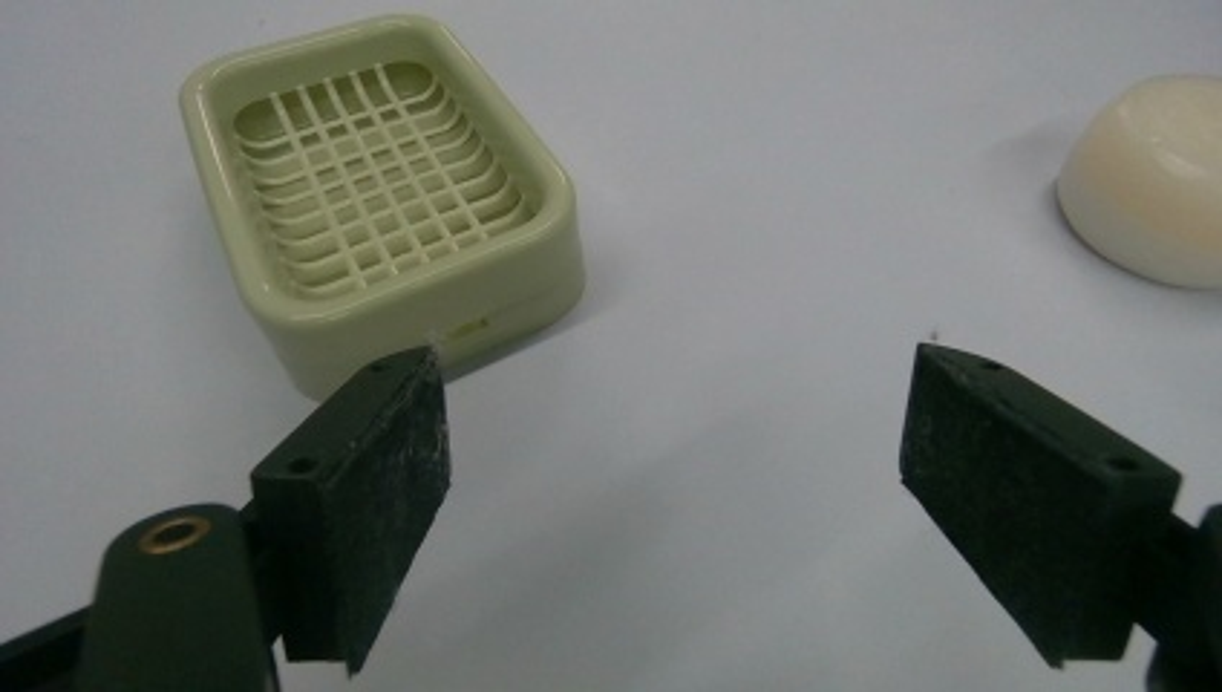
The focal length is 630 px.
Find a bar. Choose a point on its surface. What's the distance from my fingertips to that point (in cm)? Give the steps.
Where the fingertips would meet: pixel (664, 387), depth: about 11.4 cm
Bar: pixel (1154, 180), depth: about 17.3 cm
Forward = object depth - fingertip depth = 17.3 - 11.4 = 5.9 cm
Right of the fingertips: about 14.1 cm
Down from the fingertips: about -5.4 cm
Total distance = sqrt(forward^2 + right^2 + down^2) = sqrt(5.9^2 + 14.1^2 + (-5.4)^2) = 16.2 cm
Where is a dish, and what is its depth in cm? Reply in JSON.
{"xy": [384, 188], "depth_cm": 18.4}
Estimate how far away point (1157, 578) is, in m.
0.064
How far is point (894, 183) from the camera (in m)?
0.214
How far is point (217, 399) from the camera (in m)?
0.162
